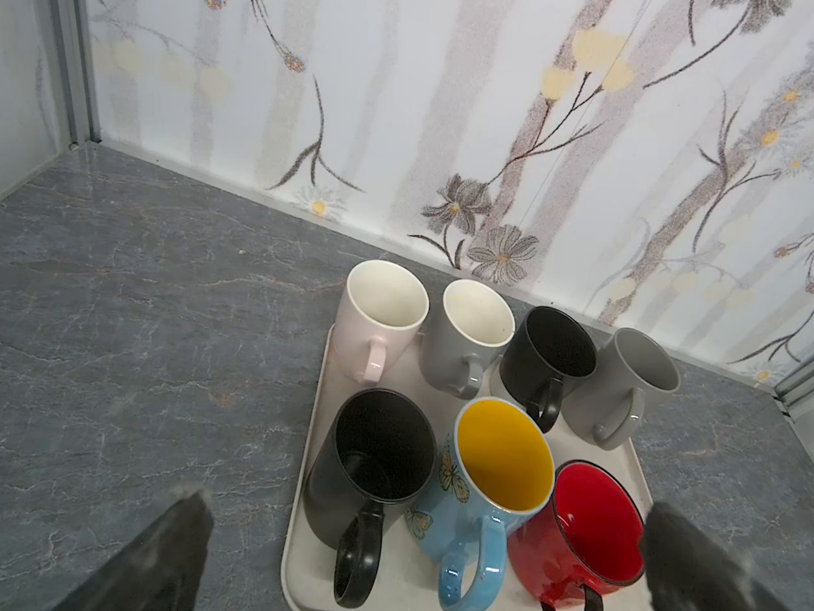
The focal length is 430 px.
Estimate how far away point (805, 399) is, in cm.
74.0
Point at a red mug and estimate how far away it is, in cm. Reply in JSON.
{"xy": [575, 557], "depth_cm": 31.5}
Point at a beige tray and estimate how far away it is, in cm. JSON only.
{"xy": [403, 606], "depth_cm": 32.7}
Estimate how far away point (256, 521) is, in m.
0.330
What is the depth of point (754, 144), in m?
0.550
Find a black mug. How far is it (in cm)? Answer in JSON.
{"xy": [528, 384], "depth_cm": 44.3}
